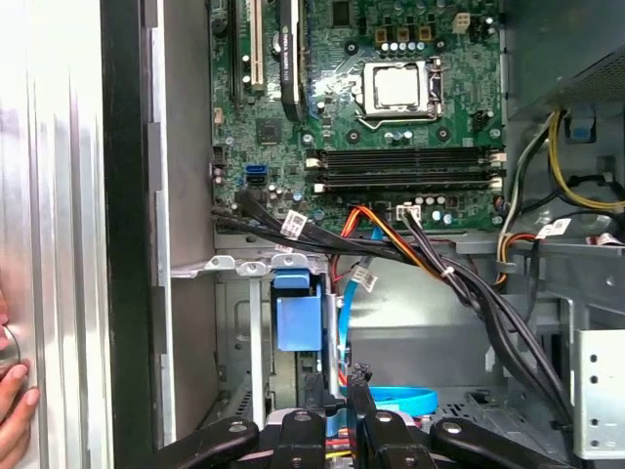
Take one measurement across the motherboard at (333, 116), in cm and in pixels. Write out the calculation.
Actual span ≈ 24.2 cm
Edges: (213, 116), (501, 116)
Span in pixels = 501 - 213 = 288 px
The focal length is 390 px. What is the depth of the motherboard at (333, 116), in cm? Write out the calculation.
Distance from the camera = focal length × actual span / span in pixels = 390 × 24.2 / 288 = 32.8 cm
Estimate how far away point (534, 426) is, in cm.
28.5
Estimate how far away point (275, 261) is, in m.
0.188
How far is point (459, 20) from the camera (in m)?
0.314
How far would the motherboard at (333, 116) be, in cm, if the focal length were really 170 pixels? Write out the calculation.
Distance from the camera = focal length × actual span / span in pixels = 170 × 24.2 / 288 = 14.3 cm
